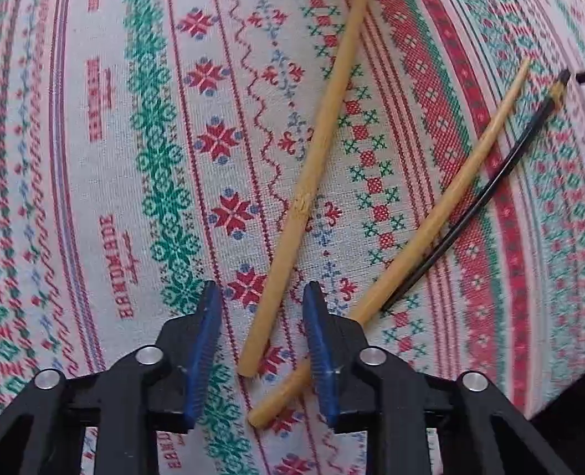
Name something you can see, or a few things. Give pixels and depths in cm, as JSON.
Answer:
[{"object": "striped tablecloth", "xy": [44, 179], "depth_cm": 11.6}, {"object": "bamboo chopstick", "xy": [321, 156], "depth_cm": 12.9}, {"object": "black chopstick", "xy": [481, 201], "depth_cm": 13.9}]

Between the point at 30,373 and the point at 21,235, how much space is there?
0.210ft

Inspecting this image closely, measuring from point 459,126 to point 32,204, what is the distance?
19.7cm

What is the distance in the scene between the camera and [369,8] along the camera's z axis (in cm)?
13.9

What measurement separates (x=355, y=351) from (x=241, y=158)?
3.23 inches

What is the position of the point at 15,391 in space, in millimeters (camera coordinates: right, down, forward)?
(-128, 78, 110)

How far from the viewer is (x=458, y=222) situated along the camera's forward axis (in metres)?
0.138

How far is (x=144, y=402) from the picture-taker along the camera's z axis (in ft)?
0.212

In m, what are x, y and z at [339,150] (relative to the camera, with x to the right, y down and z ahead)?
(0.019, -0.035, 0.134)

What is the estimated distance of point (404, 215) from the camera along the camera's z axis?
13.7 centimetres

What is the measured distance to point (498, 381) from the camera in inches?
5.65

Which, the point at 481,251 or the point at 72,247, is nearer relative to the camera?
the point at 72,247

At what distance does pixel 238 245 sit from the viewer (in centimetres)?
12.7

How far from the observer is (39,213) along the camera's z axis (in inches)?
4.55

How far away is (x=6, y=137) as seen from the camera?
11.3 centimetres

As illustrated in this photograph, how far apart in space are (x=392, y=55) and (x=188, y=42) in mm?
94

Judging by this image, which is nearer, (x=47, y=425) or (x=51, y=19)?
(x=47, y=425)

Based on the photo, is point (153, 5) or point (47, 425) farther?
point (153, 5)
